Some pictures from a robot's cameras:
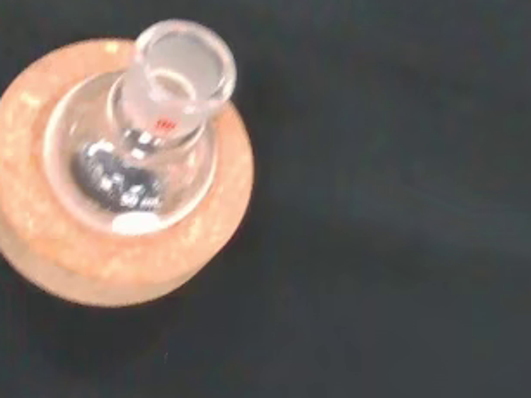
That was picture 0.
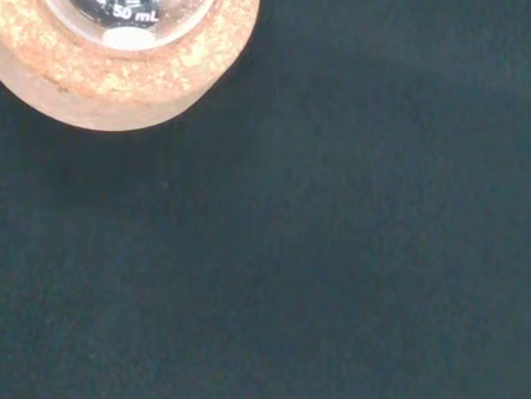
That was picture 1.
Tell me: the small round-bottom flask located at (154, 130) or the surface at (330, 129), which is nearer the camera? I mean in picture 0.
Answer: small round-bottom flask located at (154, 130)
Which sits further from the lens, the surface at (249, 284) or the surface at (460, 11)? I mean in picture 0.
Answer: surface at (460, 11)
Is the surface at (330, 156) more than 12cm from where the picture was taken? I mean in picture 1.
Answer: yes
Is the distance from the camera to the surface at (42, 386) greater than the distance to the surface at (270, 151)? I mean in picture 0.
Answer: no
